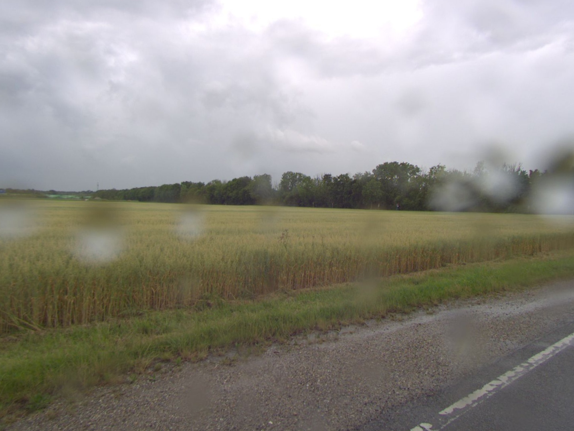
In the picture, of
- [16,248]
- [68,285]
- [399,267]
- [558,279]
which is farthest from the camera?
[399,267]

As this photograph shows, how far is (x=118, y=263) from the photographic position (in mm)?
6636

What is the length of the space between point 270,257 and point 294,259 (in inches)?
21.0

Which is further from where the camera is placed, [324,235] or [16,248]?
[324,235]

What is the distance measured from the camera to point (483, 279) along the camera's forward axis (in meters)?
8.40

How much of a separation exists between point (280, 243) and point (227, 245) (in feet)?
4.26

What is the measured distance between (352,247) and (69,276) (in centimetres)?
663

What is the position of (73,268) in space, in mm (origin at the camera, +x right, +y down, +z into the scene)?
(-3361, 804, 6277)

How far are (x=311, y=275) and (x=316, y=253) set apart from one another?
1.77 feet

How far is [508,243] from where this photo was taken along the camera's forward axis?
15694mm

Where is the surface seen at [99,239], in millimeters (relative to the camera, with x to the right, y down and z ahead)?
(-4144, 512, 8808)

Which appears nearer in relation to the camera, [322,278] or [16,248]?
[16,248]

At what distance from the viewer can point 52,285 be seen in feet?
20.5

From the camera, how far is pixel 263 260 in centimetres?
850

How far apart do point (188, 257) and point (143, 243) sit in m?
1.71

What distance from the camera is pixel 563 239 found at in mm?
20382

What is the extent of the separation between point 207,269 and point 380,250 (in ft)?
16.2

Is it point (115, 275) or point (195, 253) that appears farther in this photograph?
point (195, 253)

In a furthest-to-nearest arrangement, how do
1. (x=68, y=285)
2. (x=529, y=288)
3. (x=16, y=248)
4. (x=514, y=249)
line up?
(x=514, y=249) → (x=529, y=288) → (x=16, y=248) → (x=68, y=285)

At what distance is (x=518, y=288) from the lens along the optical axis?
26.4ft

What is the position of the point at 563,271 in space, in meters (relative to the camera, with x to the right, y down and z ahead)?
(6.77, 1.32, 9.75)

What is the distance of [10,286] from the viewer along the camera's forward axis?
18.6ft

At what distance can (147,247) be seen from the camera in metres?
8.25
